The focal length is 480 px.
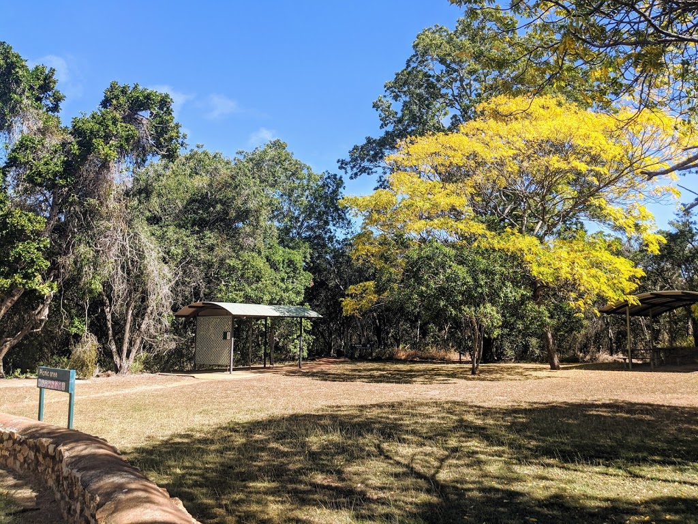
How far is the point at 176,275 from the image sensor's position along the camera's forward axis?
710 inches

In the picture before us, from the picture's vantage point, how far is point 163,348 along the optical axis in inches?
692

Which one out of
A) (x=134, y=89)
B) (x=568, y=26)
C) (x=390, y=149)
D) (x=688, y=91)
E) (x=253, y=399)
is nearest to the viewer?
(x=568, y=26)

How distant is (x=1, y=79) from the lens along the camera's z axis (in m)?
16.6

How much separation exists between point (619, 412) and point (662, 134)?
8141 millimetres

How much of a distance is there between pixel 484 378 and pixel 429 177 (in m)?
6.99

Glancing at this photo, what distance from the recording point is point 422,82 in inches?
956

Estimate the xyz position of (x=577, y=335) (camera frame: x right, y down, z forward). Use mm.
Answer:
(10388, 3329, 21875)

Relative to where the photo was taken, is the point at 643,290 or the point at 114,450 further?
the point at 643,290

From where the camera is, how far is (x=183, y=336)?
1914cm

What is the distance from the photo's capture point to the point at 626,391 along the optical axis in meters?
10.3

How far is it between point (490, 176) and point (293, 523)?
14.1 meters

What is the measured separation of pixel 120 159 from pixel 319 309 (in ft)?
43.8

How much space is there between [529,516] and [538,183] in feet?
44.4

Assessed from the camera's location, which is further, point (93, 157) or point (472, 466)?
point (93, 157)

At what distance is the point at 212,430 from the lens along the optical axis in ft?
22.0

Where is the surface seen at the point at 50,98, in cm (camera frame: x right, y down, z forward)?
(-1097, -601, 1772)

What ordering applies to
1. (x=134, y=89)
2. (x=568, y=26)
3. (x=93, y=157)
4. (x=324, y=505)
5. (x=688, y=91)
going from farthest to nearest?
(x=134, y=89) > (x=93, y=157) > (x=688, y=91) > (x=568, y=26) > (x=324, y=505)

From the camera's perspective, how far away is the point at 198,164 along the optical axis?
23062mm

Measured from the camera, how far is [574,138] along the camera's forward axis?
45.3 feet

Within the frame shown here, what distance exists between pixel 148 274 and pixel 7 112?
7153 millimetres

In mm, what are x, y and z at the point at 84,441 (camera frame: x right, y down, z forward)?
(-2374, 1610, 4316)

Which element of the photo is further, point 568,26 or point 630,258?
point 630,258
